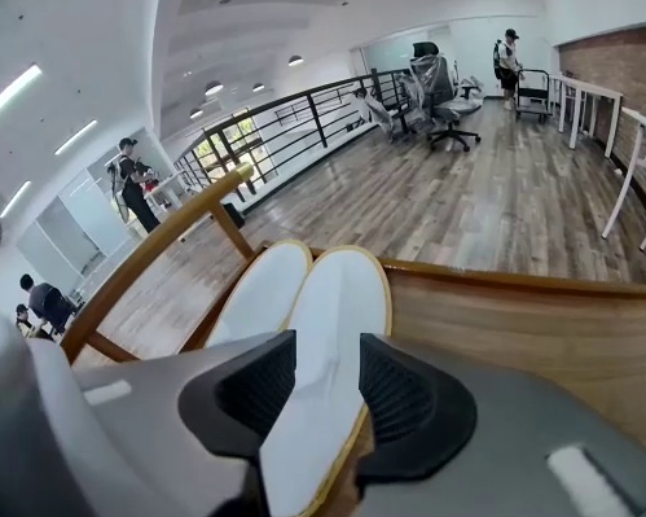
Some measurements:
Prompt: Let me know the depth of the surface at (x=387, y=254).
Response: About 111.6 cm.

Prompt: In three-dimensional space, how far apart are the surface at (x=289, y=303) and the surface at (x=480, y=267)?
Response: About 103.8 cm.

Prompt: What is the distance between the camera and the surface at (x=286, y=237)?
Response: About 157.2 cm.

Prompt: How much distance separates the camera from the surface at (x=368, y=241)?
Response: About 124.0 cm.

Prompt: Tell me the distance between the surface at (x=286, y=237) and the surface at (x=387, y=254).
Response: About 83.0 cm.

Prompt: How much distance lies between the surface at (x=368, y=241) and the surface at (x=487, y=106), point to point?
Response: About 458.5 cm.

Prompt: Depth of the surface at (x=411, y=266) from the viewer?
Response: About 20.6 cm.

